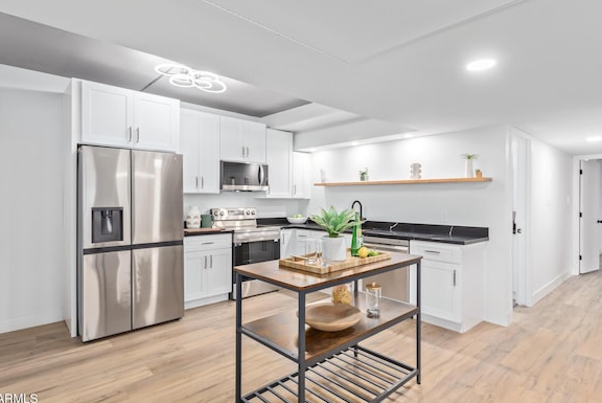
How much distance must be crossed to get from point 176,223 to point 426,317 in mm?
2976

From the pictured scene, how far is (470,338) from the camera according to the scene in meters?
3.45

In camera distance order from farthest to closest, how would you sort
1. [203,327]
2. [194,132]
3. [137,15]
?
1. [194,132]
2. [203,327]
3. [137,15]

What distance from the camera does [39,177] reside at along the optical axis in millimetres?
3636

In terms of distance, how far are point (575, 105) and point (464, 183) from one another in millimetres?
1359

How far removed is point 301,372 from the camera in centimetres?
184

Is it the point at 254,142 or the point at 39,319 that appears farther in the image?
the point at 254,142

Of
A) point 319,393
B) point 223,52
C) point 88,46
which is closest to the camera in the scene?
point 223,52

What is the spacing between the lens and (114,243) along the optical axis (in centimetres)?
340

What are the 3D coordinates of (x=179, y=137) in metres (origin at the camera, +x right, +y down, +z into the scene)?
(-1.42, -0.75, 4.00)

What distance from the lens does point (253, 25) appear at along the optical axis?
1.70m

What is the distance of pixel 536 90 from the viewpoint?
2.66 m

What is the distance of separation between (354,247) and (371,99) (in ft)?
4.26

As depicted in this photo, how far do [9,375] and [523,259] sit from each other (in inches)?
216

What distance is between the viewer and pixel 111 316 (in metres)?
3.38

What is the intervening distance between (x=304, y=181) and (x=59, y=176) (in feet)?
11.4

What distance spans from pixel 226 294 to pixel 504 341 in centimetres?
319

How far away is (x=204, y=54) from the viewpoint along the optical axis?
2043mm

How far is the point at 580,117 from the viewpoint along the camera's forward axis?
11.4 ft

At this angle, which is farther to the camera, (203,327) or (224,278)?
(224,278)

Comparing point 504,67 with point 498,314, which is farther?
point 498,314

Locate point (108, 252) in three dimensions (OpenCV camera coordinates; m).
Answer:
(-1.88, 0.50, 3.36)

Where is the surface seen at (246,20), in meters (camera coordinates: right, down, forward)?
(-0.26, -0.87, 1.64)
